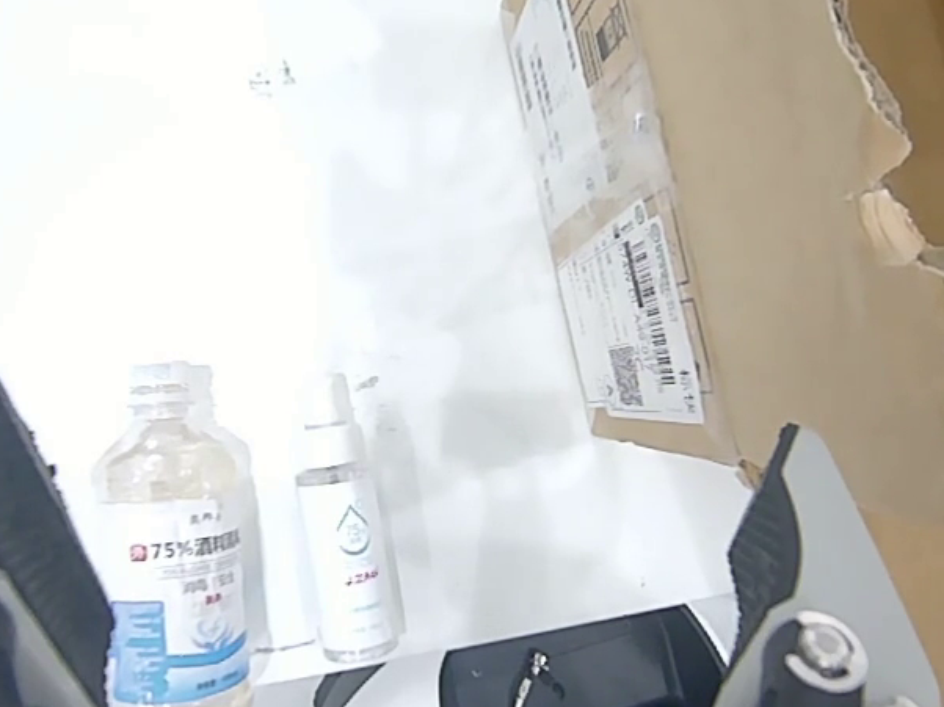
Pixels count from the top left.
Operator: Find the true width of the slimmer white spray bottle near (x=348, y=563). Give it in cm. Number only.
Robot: 3.9
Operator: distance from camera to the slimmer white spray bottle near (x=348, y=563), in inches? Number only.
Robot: 14.2
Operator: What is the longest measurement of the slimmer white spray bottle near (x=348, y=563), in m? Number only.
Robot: 0.146
